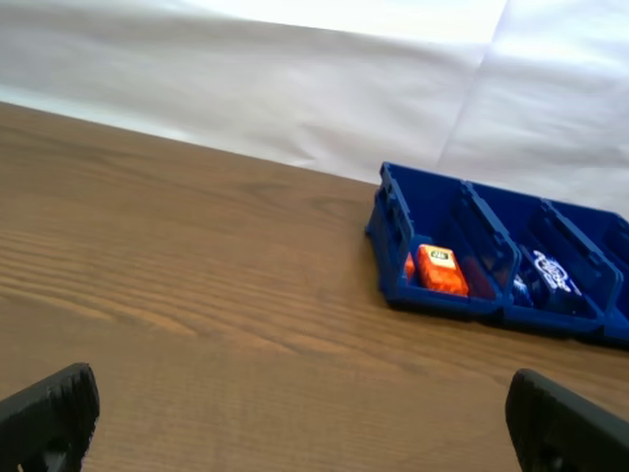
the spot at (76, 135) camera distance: 21.2 in
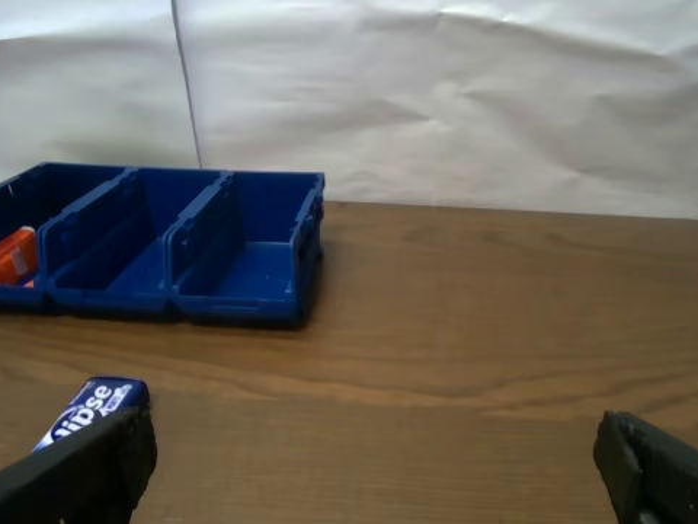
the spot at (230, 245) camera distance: 18.5 in
